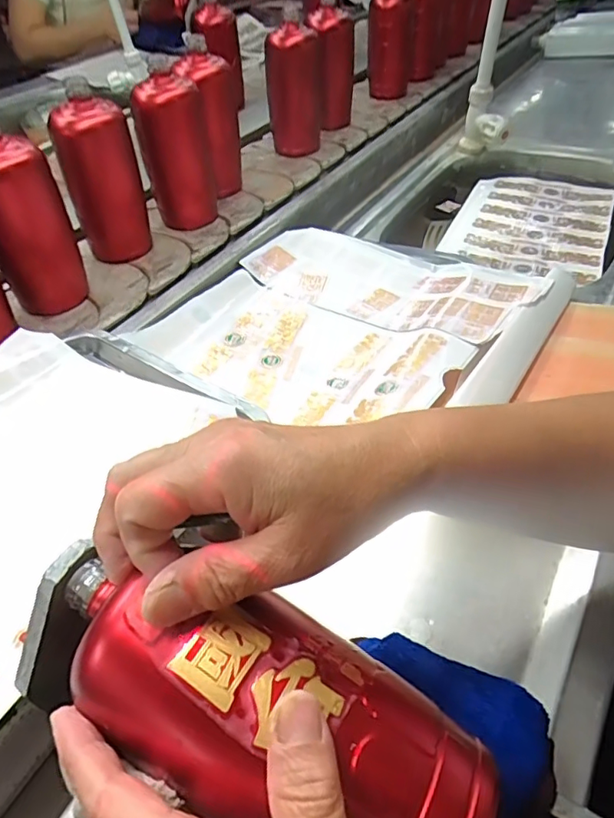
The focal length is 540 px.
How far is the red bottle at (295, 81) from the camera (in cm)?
89.7
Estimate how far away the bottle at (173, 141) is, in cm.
69.9
